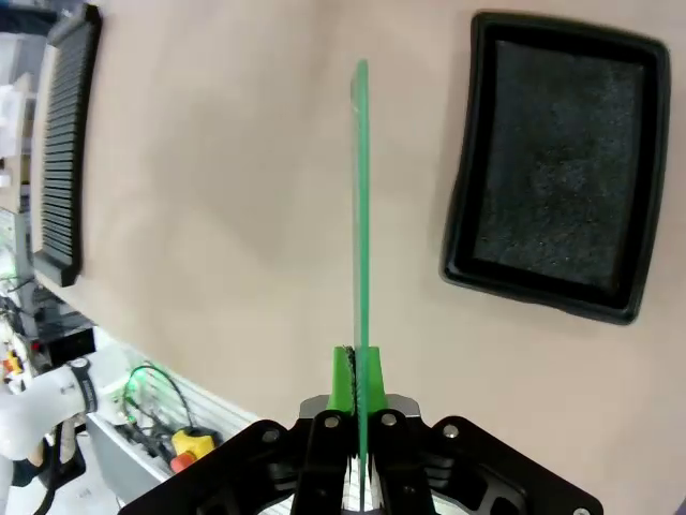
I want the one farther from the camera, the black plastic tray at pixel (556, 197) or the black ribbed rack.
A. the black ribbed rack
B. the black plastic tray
A
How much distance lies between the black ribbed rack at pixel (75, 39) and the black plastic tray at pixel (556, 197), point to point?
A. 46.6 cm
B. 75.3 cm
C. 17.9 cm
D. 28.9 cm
B
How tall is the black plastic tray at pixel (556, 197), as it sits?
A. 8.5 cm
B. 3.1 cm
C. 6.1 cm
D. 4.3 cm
B
